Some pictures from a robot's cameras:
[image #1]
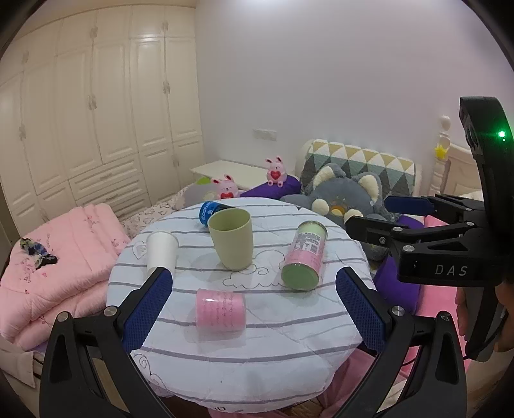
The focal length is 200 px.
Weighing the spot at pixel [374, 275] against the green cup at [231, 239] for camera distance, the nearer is the green cup at [231, 239].
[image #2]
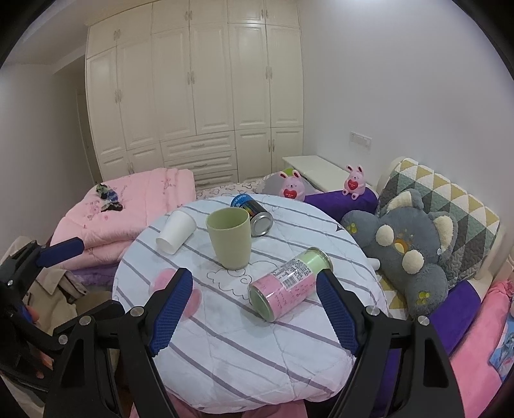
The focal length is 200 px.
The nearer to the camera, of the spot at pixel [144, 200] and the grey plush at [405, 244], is the grey plush at [405, 244].
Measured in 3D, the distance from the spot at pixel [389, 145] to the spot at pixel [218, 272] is 127 cm.
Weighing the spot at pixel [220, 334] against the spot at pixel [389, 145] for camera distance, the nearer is the spot at pixel [220, 334].
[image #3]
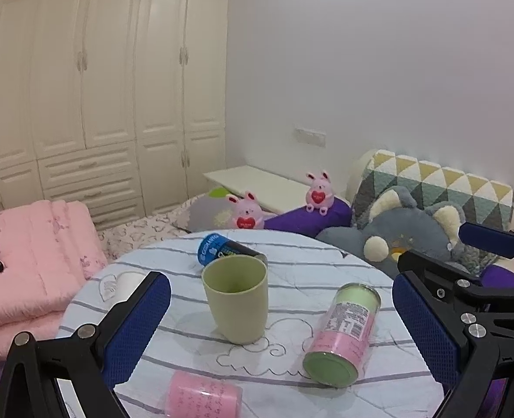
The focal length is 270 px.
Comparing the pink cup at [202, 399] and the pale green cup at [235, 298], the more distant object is the pale green cup.
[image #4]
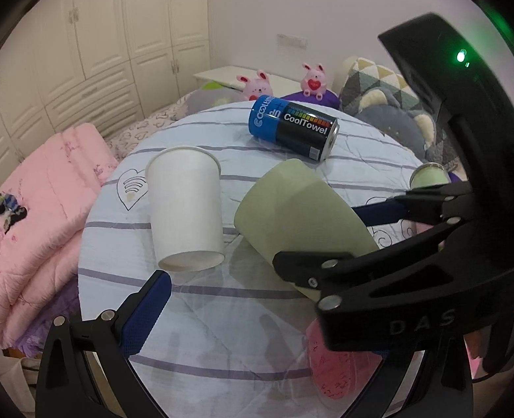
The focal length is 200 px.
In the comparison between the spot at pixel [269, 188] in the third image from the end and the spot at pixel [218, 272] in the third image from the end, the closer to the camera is the spot at pixel [218, 272] in the third image from the end.
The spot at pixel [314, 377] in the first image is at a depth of 18 cm.
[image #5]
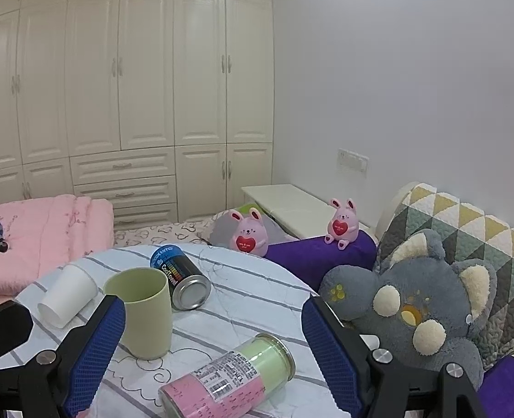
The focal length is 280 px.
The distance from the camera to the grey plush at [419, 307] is 65 cm.
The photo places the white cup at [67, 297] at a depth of 32 cm.
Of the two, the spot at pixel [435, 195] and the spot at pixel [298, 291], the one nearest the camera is the spot at pixel [298, 291].
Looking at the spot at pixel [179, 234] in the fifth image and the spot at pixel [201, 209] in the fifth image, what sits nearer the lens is the spot at pixel [179, 234] in the fifth image.
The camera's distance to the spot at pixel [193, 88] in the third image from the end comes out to 195 cm.
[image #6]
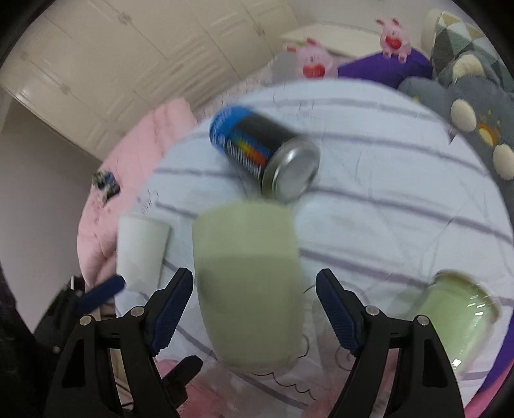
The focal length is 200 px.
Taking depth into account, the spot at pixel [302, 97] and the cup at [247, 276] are 24 cm apart.
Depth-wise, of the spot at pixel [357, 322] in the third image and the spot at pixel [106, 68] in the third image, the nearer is the spot at pixel [357, 322] in the third image.
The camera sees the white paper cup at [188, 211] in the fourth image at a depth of 14 cm.
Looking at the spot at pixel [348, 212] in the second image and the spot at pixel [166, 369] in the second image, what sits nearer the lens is the spot at pixel [166, 369] in the second image.
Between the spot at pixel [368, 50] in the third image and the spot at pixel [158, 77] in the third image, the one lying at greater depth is the spot at pixel [158, 77] in the third image.
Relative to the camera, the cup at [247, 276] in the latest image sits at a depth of 12 cm.
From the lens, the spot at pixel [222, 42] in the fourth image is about 136 cm away.
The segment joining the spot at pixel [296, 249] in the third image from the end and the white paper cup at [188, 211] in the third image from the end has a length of 8 cm.
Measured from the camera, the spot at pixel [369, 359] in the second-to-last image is 8 cm away.
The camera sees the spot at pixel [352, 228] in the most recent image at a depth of 15 cm.
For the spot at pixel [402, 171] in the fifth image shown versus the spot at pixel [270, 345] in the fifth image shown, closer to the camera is the spot at pixel [270, 345] in the fifth image shown.
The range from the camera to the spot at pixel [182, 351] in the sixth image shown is 17 cm.
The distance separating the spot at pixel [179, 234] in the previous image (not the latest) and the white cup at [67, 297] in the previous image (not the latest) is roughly 130 cm.
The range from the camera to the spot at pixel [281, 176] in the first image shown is 109 cm.
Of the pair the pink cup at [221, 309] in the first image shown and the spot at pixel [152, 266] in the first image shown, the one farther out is the spot at pixel [152, 266] in the first image shown.
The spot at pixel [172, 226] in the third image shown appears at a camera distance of 154 cm.
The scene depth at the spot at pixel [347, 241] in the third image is 92 cm.
